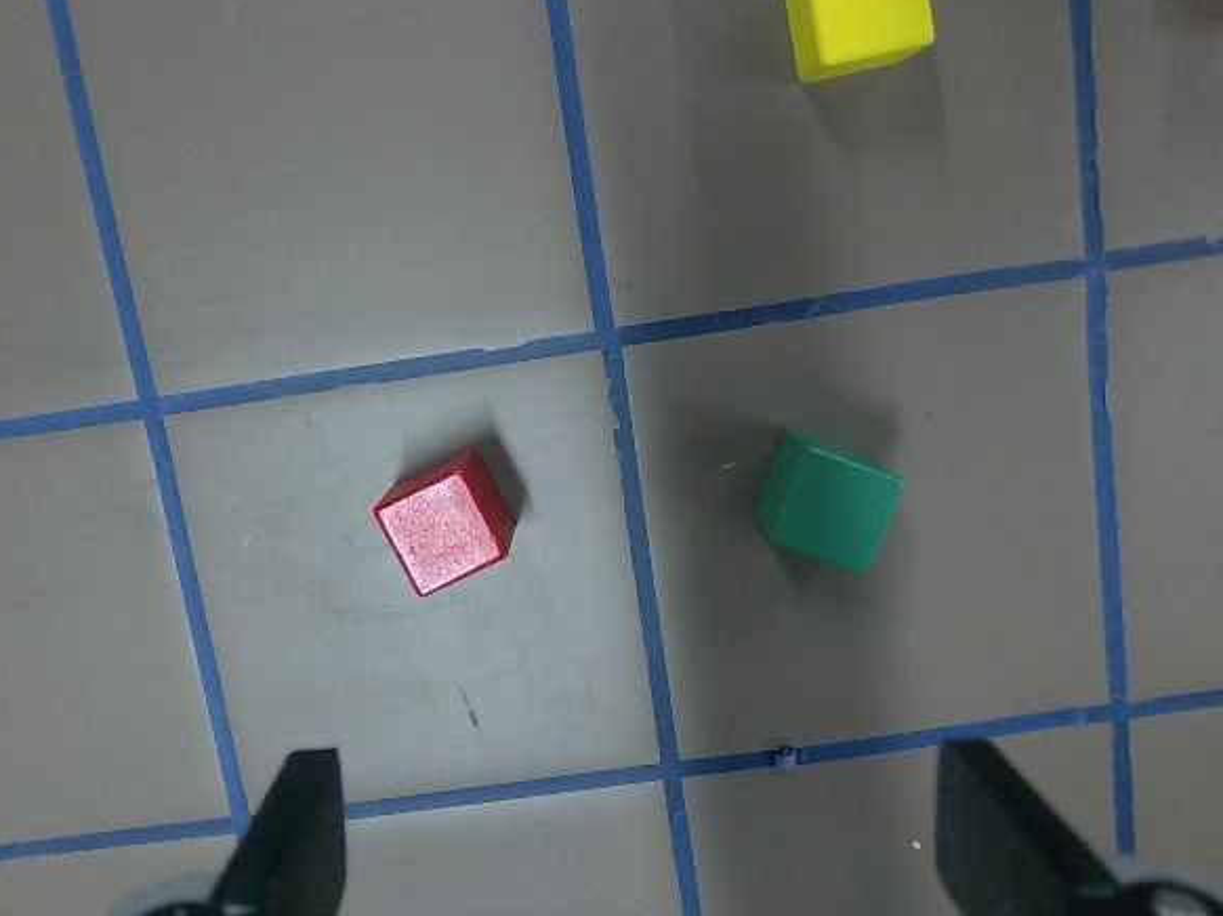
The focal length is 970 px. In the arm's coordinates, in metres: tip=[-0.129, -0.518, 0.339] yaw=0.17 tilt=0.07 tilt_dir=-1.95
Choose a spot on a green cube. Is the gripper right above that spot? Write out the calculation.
Green cube: at (828, 501)
Spot straight below the gripper: (604, 416)
Gap right in the image: about 0.105 m
Gap up in the image: about -0.034 m
Image right, in the arm's axes = (cos(yaw), sin(yaw)) = (cos(0.17), sin(0.17)) = (0.986, 0.169)
Image up, in the arm's axes = (-sin(yaw), cos(yaw)) = (-0.169, 0.986)
Move = gap right * image right + gap up * image up = 0.105 * (0.986, 0.169) + (-0.034) * (-0.169, 0.986) = (0.109, -0.016) m
Goal = tip + move = (-0.129, -0.518) + (0.109, -0.016) = (-0.020, -0.534) m
Distance to move = sqrt(0.109^2 + (-0.016)^2) = 0.110 m
Lined up (within 0.02 m)? 0.110 >= 0.02, so no
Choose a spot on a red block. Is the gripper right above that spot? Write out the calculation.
Red block: at (446, 517)
Spot straight below the gripper: (604, 416)
Gap right in the image: about -0.076 m
Gap up in the image: about -0.041 m
Image right, in the arm's axes = (cos(yaw), sin(yaw)) = (cos(0.17), sin(0.17)) = (0.986, 0.169)
Image up, in the arm's axes = (-sin(yaw), cos(yaw)) = (-0.169, 0.986)
Move = gap right * image right + gap up * image up = -0.076 * (0.986, 0.169) + (-0.041) * (-0.169, 0.986) = (-0.068, -0.053) m
Goal = tip + move = (-0.129, -0.518) + (-0.068, -0.053) = (-0.197, -0.571) m
Distance to move = sqrt((-0.068)^2 + (-0.053)^2) = 0.086 m
Lined up (within 0.02 m)? 0.086 >= 0.02, so no
